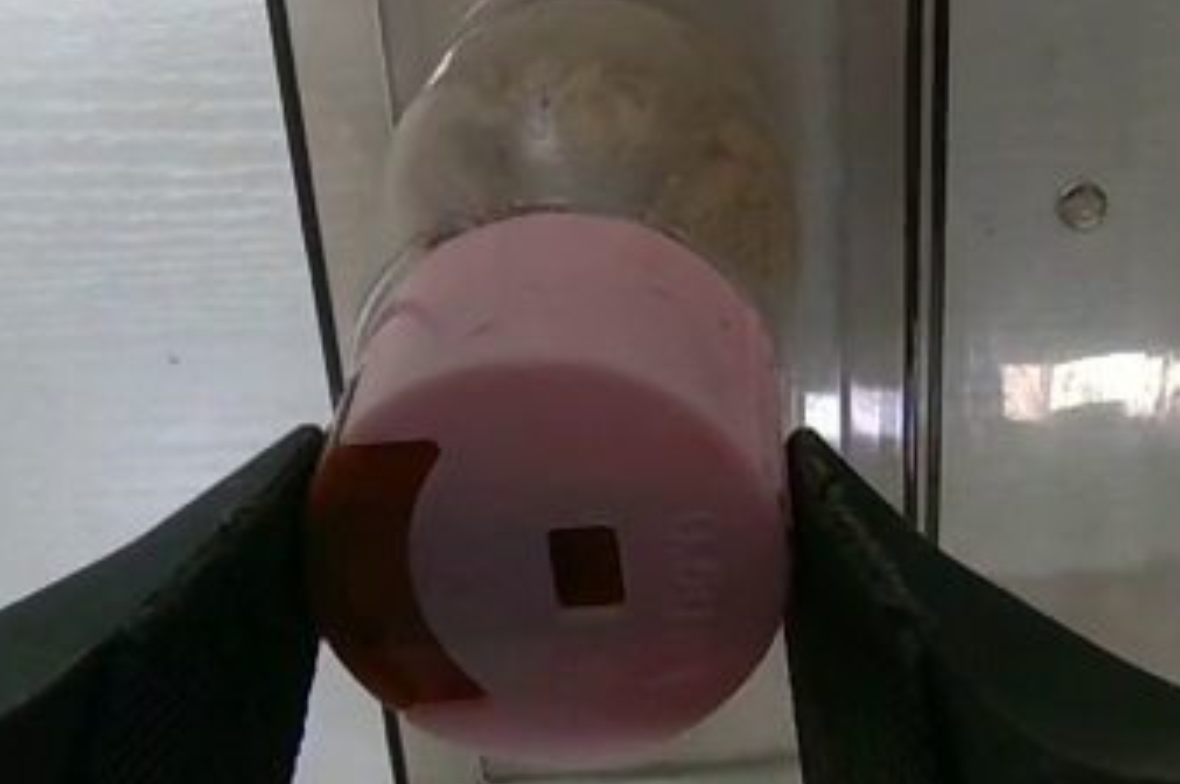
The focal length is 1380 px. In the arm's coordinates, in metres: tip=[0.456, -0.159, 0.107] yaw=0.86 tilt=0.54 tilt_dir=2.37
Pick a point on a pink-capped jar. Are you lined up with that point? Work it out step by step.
Pink-capped jar: pixel (547, 491)
Going straight down, the gripper lands at: (549, 446)
Error right in the picture ≈ 0.000 m
Error up in the picture ≈ 0.008 m, after correcting for the viewing angle (in raw pixels, the point is below the landing spot)
Picture right, in the arm's axes = (cos(yaw), sin(yaw)) = (cos(0.86), sin(0.86)) = (0.652, 0.758)
Picture up, in the arm's axes = (-sin(yaw), cos(yaw)) = (-0.758, 0.652)
Move = error right * picture right + error up * picture up = 0.000 * (0.652, 0.758) + 0.008 * (-0.758, 0.652) = (-0.006, 0.005) m
Target = tip + move = (0.456, -0.159) + (-0.006, 0.005) = (0.450, -0.154) m
Distance to move = sqrt((-0.006)^2 + 0.005^2) = 0.008 m
Lined up (within 0.02 m)? 0.008 < 0.02, so yes
